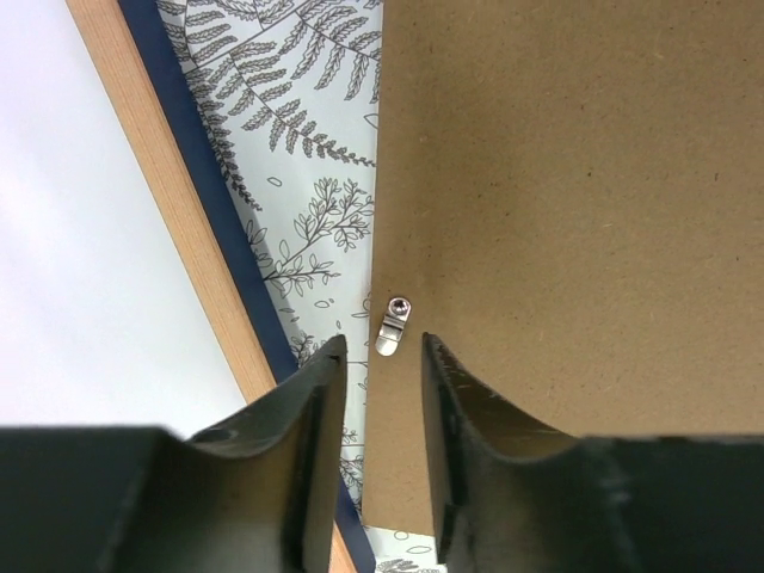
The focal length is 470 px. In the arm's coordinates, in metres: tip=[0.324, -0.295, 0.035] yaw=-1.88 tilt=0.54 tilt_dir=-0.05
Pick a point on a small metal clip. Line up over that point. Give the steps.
Small metal clip: pixel (399, 307)
Spot straight below the gripper: (392, 321)
Gap right in the picture ≈ 0.002 m
Gap up in the picture ≈ 0.006 m
Picture right, in the arm's axes = (cos(yaw), sin(yaw)) = (cos(-1.88), sin(-1.88)) = (-0.304, -0.953)
Picture up, in the arm's axes = (-sin(yaw), cos(yaw)) = (0.953, -0.304)
Move = gap right × picture right + gap up × picture up = 0.002 × (-0.304, -0.953) + 0.006 × (0.953, -0.304) = (0.005, -0.004) m
New position = tip + move = (0.324, -0.295) + (0.005, -0.004) = (0.329, -0.299) m
Distance to move = √(0.005² + (-0.004)²) = 0.006 m
Lined up already (within 0.02 m)? 0.006 < 0.02, so yes
